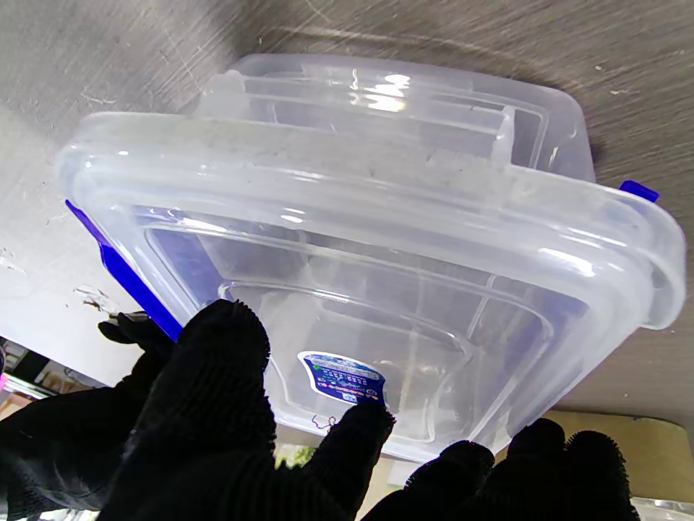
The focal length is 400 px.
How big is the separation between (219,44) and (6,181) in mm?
228

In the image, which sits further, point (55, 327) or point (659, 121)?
point (55, 327)

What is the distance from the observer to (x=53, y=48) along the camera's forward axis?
168 mm

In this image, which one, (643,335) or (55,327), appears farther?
(55,327)

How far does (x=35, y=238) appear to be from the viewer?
1.123ft

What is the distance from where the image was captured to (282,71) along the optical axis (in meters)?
0.133

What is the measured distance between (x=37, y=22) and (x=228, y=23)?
84mm

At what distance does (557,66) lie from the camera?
10.9 centimetres

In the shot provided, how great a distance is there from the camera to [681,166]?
0.117 metres

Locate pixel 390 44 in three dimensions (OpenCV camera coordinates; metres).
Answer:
(0.013, -0.065, 0.121)

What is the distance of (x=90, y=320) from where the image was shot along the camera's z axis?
1.572 feet

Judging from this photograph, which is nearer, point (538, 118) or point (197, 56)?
point (538, 118)

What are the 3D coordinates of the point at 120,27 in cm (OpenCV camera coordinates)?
(-8.0, -8.3, 14.9)

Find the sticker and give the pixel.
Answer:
(343, 378)

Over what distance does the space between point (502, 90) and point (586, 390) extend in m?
0.223

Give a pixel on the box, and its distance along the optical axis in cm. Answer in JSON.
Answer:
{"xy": [400, 109], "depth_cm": 12.4}

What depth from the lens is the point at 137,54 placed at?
15.7 centimetres

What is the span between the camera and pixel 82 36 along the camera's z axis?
158 mm

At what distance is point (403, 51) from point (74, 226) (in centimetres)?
27.9
